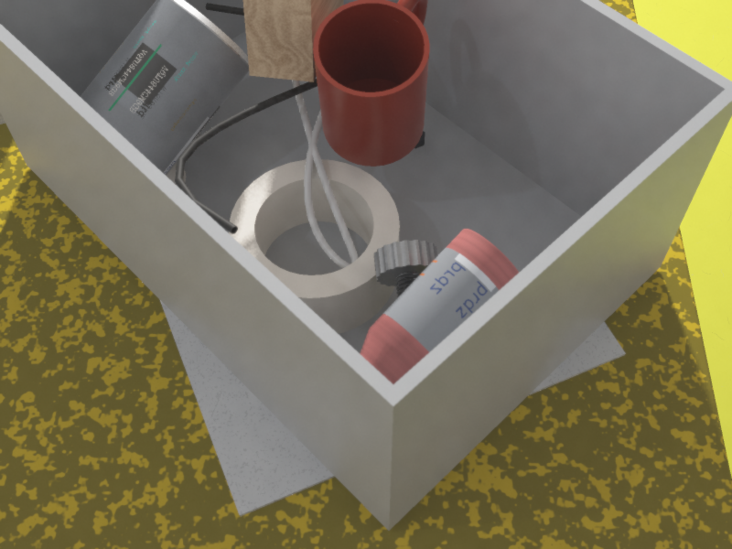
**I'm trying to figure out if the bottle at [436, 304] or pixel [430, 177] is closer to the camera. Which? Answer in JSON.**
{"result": "bottle at [436, 304]"}

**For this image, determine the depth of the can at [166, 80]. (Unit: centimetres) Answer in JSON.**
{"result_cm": 57.6}

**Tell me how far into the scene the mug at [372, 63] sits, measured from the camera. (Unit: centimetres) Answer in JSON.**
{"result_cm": 59.7}

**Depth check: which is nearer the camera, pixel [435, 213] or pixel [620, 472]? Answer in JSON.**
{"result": "pixel [620, 472]"}

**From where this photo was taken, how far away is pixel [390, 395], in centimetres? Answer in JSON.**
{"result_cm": 38.9}

